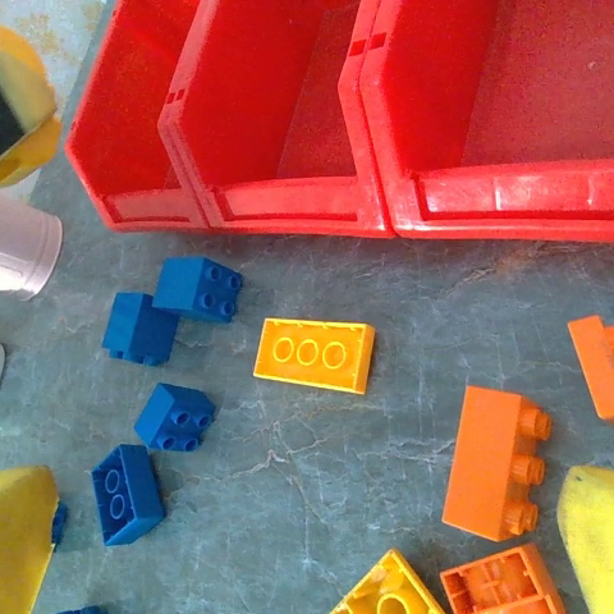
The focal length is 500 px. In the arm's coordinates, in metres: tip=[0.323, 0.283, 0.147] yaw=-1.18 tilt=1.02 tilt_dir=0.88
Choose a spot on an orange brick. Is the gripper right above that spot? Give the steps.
Orange brick: at (496, 461)
Going straight down, the gripper lands at: (486, 498)
Error right in the image ~ 0.005 m
Error up in the image ~ 0.012 m
Image right, in the arm's axes = (cos(yaw), sin(yaw)) = (cos(-1.18), sin(-1.18)) = (0.381, -0.925)
Image up, in the arm's axes = (-sin(yaw), cos(yaw)) = (0.925, 0.381)
Move = error right * image right + error up * image up = 0.005 * (0.381, -0.925) + 0.012 * (0.925, 0.381) = (0.013, 0.000) m
Target = tip + move = (0.323, 0.283) + (0.013, 0.000) = (0.336, 0.283) m
Length of the move = sqrt(0.013**2 + 0.000**2) = 0.013 m
Lined up (within 0.02 m)? 0.013 < 0.02, so yes
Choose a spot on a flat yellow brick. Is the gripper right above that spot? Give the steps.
Flat yellow brick: at (315, 353)
Going straight down, the gripper lands at: (486, 498)
Error right in the image ~ -0.082 m
Error up in the image ~ 0.069 m
Image right, in the arm's axes = (cos(yaw), sin(yaw)) = (cos(-1.18), sin(-1.18)) = (0.381, -0.925)
Image up, in the arm's axes = (-sin(yaw), cos(yaw)) = (0.925, 0.381)
Move = error right * image right + error up * image up = -0.082 * (0.381, -0.925) + 0.069 * (0.925, 0.381) = (0.033, 0.102) m
Target = tip + move = (0.323, 0.283) + (0.033, 0.102) = (0.356, 0.385) m
Length of the move = sqrt(0.033**2 + 0.102**2) = 0.107 m
Lined up (within 0.02 m)? 0.107 >= 0.02, so no
